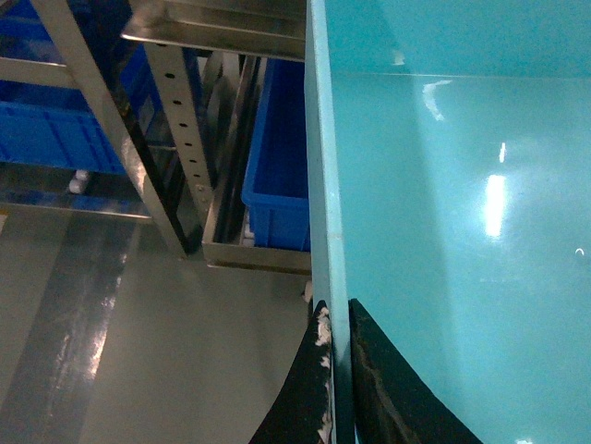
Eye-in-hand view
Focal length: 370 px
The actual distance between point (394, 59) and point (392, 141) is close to 4.7 centimetres.
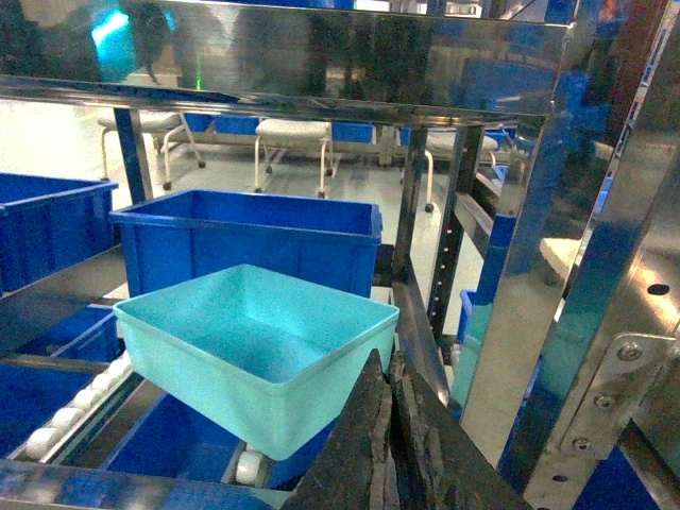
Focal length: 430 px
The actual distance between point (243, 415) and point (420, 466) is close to 43.5 centimetres.
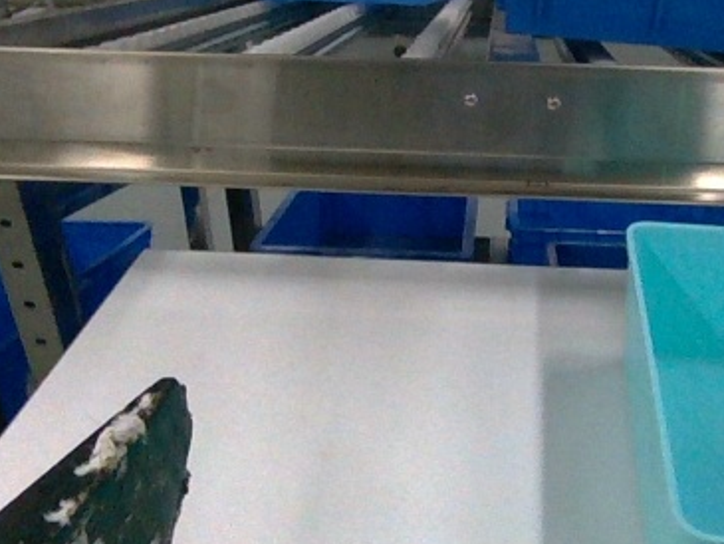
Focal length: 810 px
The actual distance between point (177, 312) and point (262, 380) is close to 10.9 centimetres.
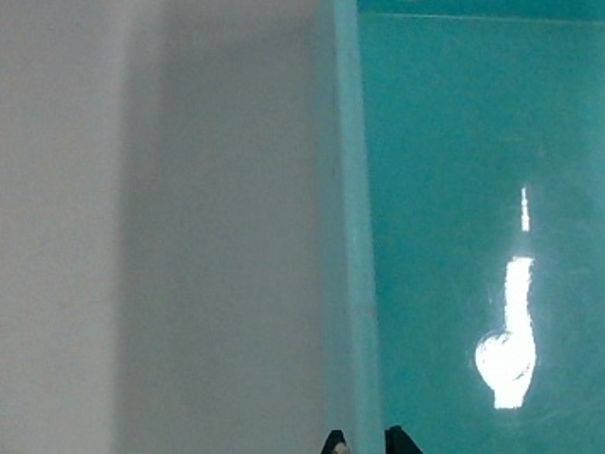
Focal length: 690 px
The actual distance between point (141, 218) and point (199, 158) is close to 2.4 centimetres.
